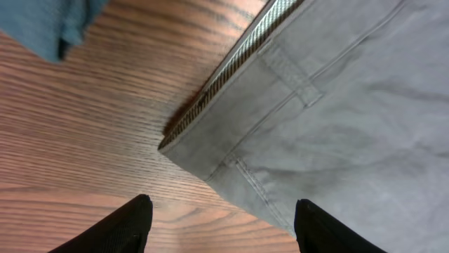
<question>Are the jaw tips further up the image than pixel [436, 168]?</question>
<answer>no</answer>
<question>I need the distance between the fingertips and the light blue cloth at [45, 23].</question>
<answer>9.8 cm</answer>
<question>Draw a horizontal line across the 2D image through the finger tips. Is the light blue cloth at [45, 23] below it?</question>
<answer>no</answer>
